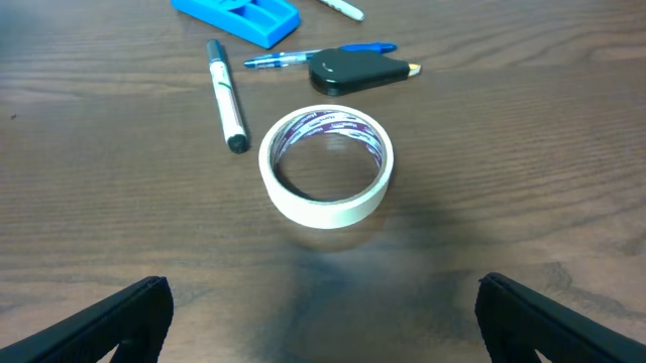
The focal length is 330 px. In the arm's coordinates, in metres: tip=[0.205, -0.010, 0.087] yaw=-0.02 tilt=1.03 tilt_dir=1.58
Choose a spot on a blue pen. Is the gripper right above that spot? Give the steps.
Blue pen: pixel (279, 59)
Where the gripper would land: (328, 348)
Gap right in the image ≈ -0.043 m
Gap up in the image ≈ 0.238 m
Image right, in the arm's axes = (cos(yaw), sin(yaw)) = (cos(-0.02), sin(-0.02)) = (1.000, -0.020)
Image up, in the arm's axes = (-sin(yaw), cos(yaw)) = (0.020, 1.000)
Move = gap right * image right + gap up * image up = -0.043 * (1.000, -0.020) + 0.238 * (0.020, 1.000) = (-0.038, 0.239) m
Target = tip + move = (0.205, -0.010) + (-0.038, 0.239) = (0.167, 0.229) m
Length of the move = sqrt((-0.038)^2 + 0.239^2) = 0.242 m
Lined up (within 0.02 m)? 0.242 >= 0.02, so no
